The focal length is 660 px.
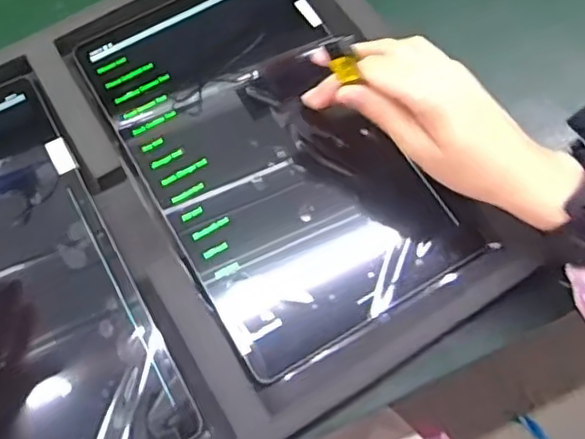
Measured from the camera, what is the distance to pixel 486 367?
116.0 centimetres

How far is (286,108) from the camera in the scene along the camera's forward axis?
1.470ft

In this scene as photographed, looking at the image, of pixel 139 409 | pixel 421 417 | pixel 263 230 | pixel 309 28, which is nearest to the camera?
pixel 139 409

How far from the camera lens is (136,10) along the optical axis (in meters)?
0.457

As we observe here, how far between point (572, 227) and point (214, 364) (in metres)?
0.205

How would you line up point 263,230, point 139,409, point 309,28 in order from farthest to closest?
1. point 309,28
2. point 263,230
3. point 139,409

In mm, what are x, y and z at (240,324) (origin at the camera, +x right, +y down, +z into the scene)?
(-33, 60, 401)

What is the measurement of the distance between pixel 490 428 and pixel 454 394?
68 millimetres

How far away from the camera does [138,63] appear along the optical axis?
0.446 m

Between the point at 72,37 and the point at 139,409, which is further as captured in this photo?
the point at 72,37

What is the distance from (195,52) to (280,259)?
15.9 cm

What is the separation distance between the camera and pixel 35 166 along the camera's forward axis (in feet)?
1.340

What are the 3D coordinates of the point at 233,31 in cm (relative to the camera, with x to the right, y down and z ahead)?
(-4.3, -13.7, 46.7)

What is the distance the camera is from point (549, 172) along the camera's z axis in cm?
39.0

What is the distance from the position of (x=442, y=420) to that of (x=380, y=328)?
0.802 m

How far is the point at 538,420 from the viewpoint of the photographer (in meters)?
1.143

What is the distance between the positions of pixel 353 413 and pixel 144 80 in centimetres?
25.0

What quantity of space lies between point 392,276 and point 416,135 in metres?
0.093

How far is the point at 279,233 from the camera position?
16.71 inches

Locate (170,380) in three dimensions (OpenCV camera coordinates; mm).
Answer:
(-72, 90, 388)

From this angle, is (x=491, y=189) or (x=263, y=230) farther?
(x=263, y=230)

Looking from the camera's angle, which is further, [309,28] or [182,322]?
[309,28]

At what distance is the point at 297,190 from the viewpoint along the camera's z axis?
0.433 m
